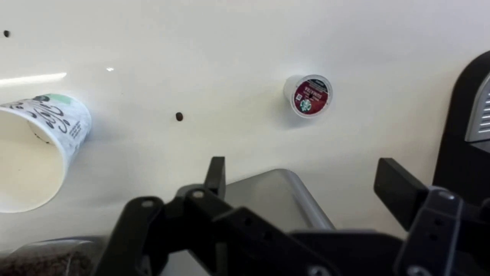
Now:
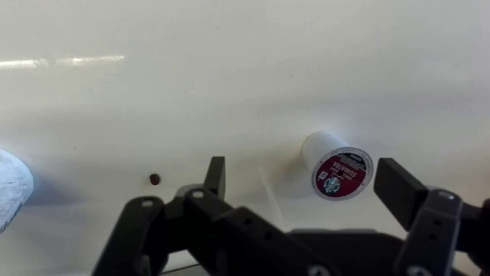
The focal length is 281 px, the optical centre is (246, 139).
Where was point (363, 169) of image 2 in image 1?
[326, 92]
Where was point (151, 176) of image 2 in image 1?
[176, 114]
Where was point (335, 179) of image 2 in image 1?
[307, 101]
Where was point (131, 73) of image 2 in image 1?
[163, 35]
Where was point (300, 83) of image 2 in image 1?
[278, 38]
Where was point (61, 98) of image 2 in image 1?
[115, 54]
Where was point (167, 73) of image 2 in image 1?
[188, 34]
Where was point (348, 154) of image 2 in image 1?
[314, 80]
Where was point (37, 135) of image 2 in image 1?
[97, 83]
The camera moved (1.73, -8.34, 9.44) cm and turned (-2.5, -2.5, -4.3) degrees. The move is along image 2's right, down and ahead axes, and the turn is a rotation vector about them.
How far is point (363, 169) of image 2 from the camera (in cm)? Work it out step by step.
In image 1: (326, 92)
Lens distortion: small
Without the rotation = (326, 92) rotated by (2.5, 2.5, 4.3) degrees = (344, 85)
Disparity in y = 85 − 169 = -84 px
Pixels from centre = 85 − 139 = -54 px
Depth = (focal length × move down − pixels from centre × move ahead) / disparity = (281 × (-8.34) − (-54) × 9.44) / (-84) = (-2343.54 − (-509.76)) / (-84) = -1833.78 / (-84) = 21.8 cm
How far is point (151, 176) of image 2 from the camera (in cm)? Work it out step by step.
In image 1: (176, 114)
Lens distortion: small
Without the rotation = (176, 114) rotated by (2.5, 2.5, 4.3) degrees = (191, 97)
Disparity in y = 97 − 176 = -79 px
Pixels from centre = 97 − 139 = -42 px
Depth = (focal length × move down − pixels from centre × move ahead) / disparity = (281 × (-8.34) − (-42) × 9.44) / (-79) = (-2343.54 − (-396.48)) / (-79) = -1947.06 / (-79) = 24.6 cm
